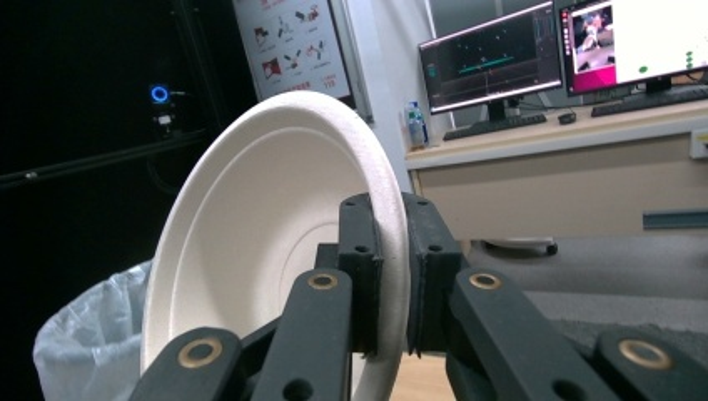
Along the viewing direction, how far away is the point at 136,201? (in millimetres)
The point at 136,201 appears at a camera distance of 1390 mm.

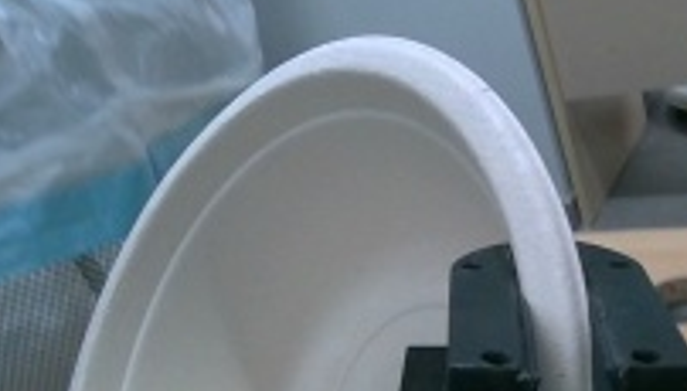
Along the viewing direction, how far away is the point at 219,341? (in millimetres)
The point at 219,341 appears at a camera distance of 207 mm.

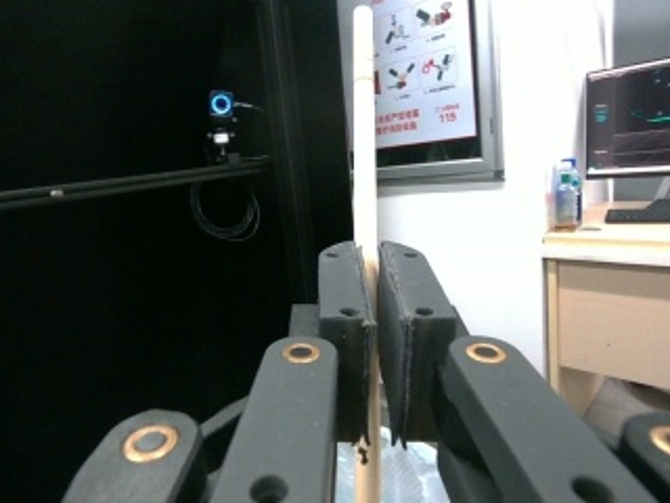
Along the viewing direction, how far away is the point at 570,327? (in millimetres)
The point at 570,327 appears at a camera distance of 1336 mm.

